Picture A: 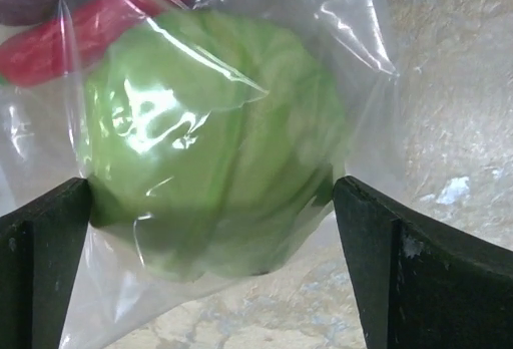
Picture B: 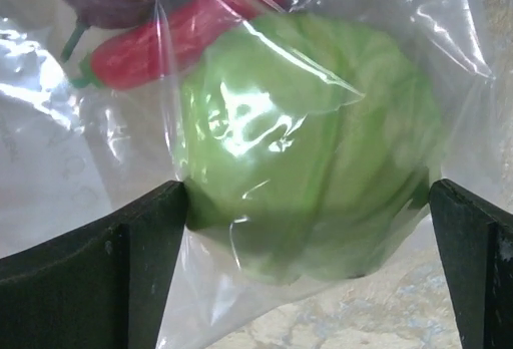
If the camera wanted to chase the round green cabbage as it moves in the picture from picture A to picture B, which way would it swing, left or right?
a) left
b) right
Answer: b)
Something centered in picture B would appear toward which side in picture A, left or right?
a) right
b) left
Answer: b)
